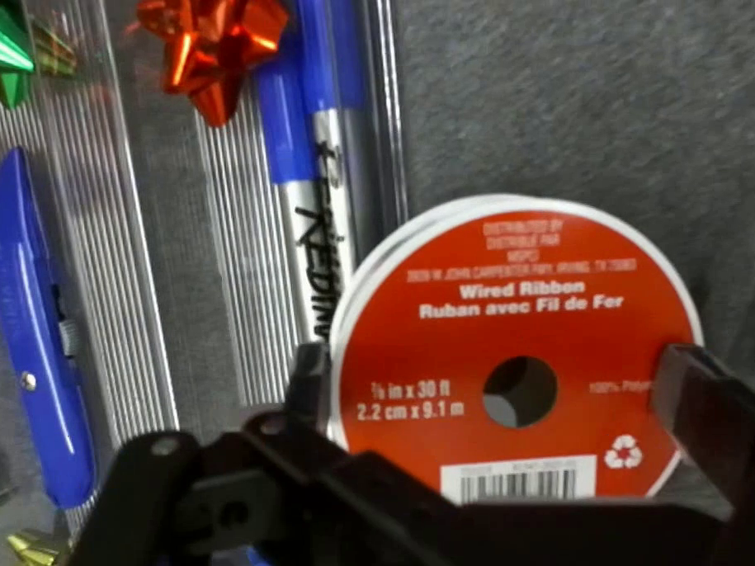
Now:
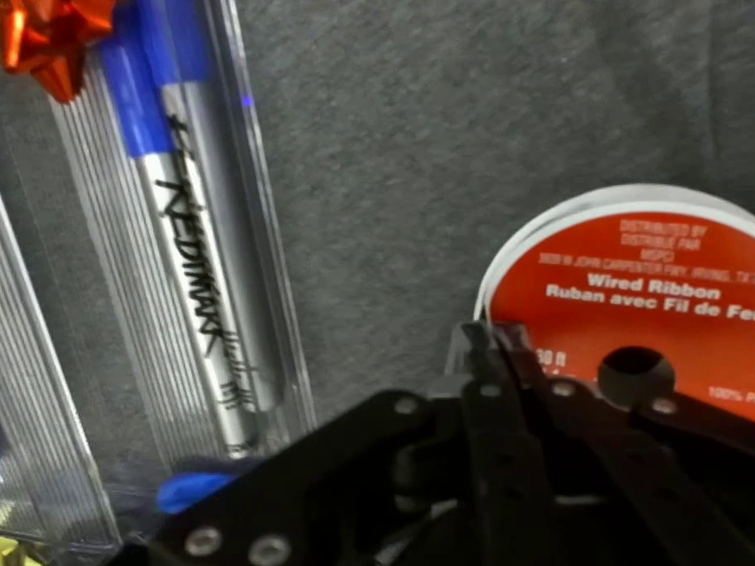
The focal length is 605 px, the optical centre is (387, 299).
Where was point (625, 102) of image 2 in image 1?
out of view
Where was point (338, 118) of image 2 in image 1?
[465, 150]
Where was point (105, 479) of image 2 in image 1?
hidden
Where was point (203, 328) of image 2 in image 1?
hidden
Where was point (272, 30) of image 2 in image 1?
[405, 57]
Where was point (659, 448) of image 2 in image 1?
on the gripper
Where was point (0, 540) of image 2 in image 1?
out of view
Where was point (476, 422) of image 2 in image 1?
on the gripper
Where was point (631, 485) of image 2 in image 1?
on the gripper
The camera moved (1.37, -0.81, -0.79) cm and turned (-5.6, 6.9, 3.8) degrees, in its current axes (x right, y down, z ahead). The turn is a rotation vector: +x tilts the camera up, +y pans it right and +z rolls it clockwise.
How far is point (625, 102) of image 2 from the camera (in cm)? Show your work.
Same point in image 1: out of view, so can't triangulate
Depth by eye: about 16.7 cm
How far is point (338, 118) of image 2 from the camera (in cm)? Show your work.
Same point in image 1: (465, 150)
Lens distortion: small
Without the rotation = (465, 150) rotated by (5.6, -6.9, -3.8) degrees = (381, 84)
Disparity in x = 381 - 338 = 43 px
Pixels from centre = 381 - 387 = -6 px
Depth = (focal length * move right - pixels from centre * move ahead) / disparity = (605 * 1.37 - (-6) * (-0.79)) / 43 = (828.85 - 4.74) / 43 = 824.11 / 43 = 19.2 cm
